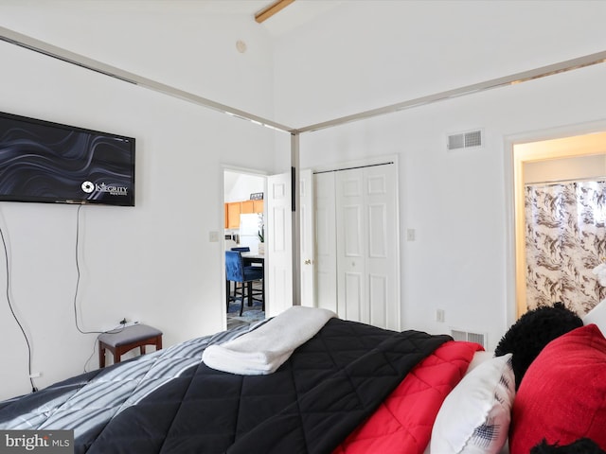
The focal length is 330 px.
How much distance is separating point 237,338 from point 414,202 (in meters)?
2.44

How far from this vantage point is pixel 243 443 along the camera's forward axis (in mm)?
918

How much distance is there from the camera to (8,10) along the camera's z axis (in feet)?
7.90

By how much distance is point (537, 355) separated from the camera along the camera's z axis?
1178mm

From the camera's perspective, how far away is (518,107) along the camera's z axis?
2883 millimetres

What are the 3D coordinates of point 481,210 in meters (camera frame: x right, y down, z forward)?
(1.64, -0.15, 3.06)

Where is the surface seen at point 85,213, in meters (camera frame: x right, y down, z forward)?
(-1.78, -0.11, 2.72)

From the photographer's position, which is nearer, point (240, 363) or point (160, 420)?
point (160, 420)

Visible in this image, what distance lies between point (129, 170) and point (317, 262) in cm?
235

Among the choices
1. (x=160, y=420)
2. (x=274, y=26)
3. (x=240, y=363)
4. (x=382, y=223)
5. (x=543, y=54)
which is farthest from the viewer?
(x=274, y=26)

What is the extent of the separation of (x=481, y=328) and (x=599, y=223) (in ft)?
6.94

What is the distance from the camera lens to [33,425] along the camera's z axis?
113cm

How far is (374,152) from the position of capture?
373cm

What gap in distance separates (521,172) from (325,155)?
103 inches

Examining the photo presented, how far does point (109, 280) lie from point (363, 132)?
9.77ft

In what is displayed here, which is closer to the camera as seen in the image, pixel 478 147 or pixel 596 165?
pixel 478 147

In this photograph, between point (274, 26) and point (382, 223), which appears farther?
point (274, 26)

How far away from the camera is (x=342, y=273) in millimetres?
3992

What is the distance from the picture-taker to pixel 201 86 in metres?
3.67

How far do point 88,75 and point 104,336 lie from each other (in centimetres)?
214

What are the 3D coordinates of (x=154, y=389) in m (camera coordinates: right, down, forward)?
(-0.56, 0.61, 1.25)

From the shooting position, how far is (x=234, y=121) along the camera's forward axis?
3959 millimetres

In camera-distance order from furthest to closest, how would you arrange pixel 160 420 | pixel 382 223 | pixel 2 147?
pixel 382 223 > pixel 2 147 > pixel 160 420
